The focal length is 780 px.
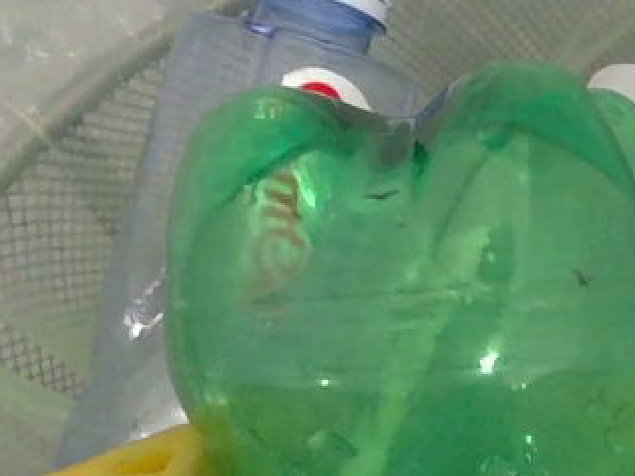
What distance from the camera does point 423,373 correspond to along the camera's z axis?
7.3cm

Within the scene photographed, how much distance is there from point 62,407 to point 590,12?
16.0 centimetres

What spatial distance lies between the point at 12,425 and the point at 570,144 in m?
0.135

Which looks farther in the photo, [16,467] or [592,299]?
[16,467]

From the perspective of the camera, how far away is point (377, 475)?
7.3cm

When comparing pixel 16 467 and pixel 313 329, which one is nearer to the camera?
pixel 313 329

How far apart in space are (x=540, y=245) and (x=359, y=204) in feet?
0.064

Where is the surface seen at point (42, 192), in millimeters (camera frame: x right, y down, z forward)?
(-59, -10, 180)

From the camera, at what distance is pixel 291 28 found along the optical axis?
163mm

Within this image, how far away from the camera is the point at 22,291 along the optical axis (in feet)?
0.575

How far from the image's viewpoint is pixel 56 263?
0.606 ft

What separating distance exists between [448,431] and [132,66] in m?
0.138

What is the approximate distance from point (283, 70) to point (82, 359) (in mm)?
82

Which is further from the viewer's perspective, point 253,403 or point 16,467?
point 16,467

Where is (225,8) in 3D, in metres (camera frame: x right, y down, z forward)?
(-0.021, -0.055, 0.186)

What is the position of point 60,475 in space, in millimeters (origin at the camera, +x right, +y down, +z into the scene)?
(-25, 24, 85)

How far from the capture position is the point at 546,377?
72 millimetres

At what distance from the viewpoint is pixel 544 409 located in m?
0.072

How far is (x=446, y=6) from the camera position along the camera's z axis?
0.204 metres

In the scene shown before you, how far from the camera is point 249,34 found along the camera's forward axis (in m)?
0.164

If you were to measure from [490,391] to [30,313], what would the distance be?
13.0cm
